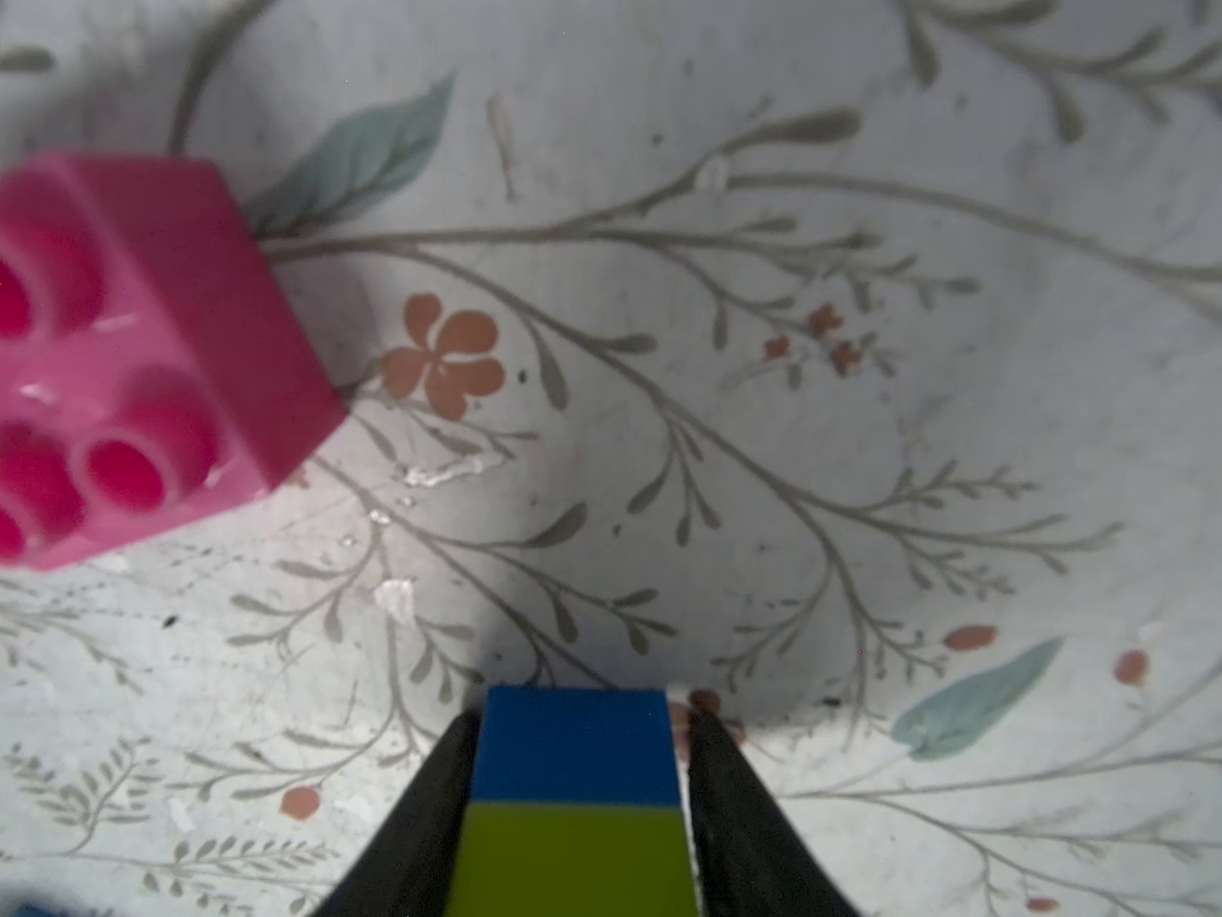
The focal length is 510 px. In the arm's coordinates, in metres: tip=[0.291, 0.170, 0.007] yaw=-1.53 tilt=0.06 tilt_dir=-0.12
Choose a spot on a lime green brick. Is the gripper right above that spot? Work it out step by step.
Lime green brick: pixel (548, 861)
Spot straight below the gripper: (594, 736)
Offset right in the picture ≈ -0.007 m
Offset up in the picture ≈ 0.009 m (measured parallel to the ground, though from here the point appears below the landing spot)
Picture right, in the arm's axes = (cos(yaw), sin(yaw)) = (cos(-1.53), sin(-1.53)) = (0.041, -0.999)
Picture up, in the arm's axes = (-sin(yaw), cos(yaw)) = (0.999, 0.041)
Move = offset right × picture right + offset up × picture up = -0.007 × (0.041, -0.999) + 0.009 × (0.999, 0.041) = (0.009, 0.007) m
Goal = tip + move = (0.291, 0.170) + (0.009, 0.007) = (0.300, 0.177) m
Distance to move = √(0.009² + 0.007²) = 0.011 m
Lined up (within 0.02 m)? 0.011 < 0.02, so yes
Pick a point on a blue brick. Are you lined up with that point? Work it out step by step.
Blue brick: pixel (569, 746)
Spot straight below the gripper: (594, 736)
Offset right in the picture ≈ -0.005 m
Offset up in the picture ≈ 0.011 m
Picture right, in the arm's axes = (cos(yaw), sin(yaw)) = (cos(-1.53), sin(-1.53)) = (0.041, -0.999)
Picture up, in the arm's axes = (-sin(yaw), cos(yaw)) = (0.999, 0.041)
Move = offset right × picture right + offset up × picture up = -0.005 × (0.041, -0.999) + 0.011 × (0.999, 0.041) = (0.011, 0.005) m
Goal = tip + move = (0.291, 0.170) + (0.011, 0.005) = (0.302, 0.175) m
Distance to move = √(0.011² + 0.005²) = 0.012 m
Lined up (within 0.02 m)? 0.012 < 0.02, so yes
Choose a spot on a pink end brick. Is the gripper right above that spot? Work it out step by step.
Pink end brick: pixel (105, 383)
Spot straight below the gripper: (594, 736)
Offset right in the picture ≈ -0.046 m
Offset up in the picture ≈ 0.070 m
Picture right, in the arm's axes = (cos(yaw), sin(yaw)) = (cos(-1.53), sin(-1.53)) = (0.041, -0.999)
Picture up, in the arm's axes = (-sin(yaw), cos(yaw)) = (0.999, 0.041)
Move = offset right × picture right + offset up × picture up = -0.046 × (0.041, -0.999) + 0.070 × (0.999, 0.041) = (0.068, 0.049) m
Goal = tip + move = (0.291, 0.170) + (0.068, 0.049) = (0.359, 0.219) m
Distance to move = √(0.068² + 0.049²) = 0.084 m
Lined up (within 0.02 m)? 0.084 ≥ 0.02, so no
